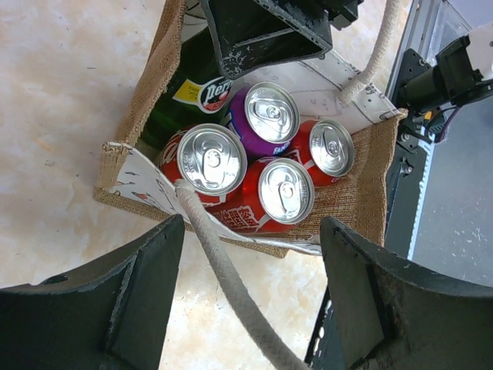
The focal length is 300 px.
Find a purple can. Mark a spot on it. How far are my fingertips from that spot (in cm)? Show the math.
Where the fingertips would meet: pixel (252, 224), depth ≈ 14.9 cm
Purple can: pixel (263, 115), depth ≈ 24.5 cm
Forward = object depth - fingertip depth = 24.5 - 14.9 = 9.6 cm
Right of the fingertips ≈ 0.9 cm
Down from the fingertips ≈ -7.6 cm
Straight-line distance = √(forward² + right² + down²) = √(9.6² + 0.9² + (-7.6)²) = 12.3 cm
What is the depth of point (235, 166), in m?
0.225
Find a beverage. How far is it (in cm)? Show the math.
Pixel: (322, 146)
Edges: (300, 129), (347, 172)
Size in pixels = √((347 - 300)² + (172 - 129)²) = 64 px
Real size ≈ 5.8 cm
Distance from the camera = focal length · real size / size in pixels = 300 · 5.8 / 64 = 27.2 cm
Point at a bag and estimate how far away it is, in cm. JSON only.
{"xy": [363, 190], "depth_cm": 25.2}
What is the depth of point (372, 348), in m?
0.084
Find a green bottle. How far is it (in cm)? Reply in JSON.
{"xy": [194, 99], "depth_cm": 21.9}
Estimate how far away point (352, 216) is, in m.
0.255
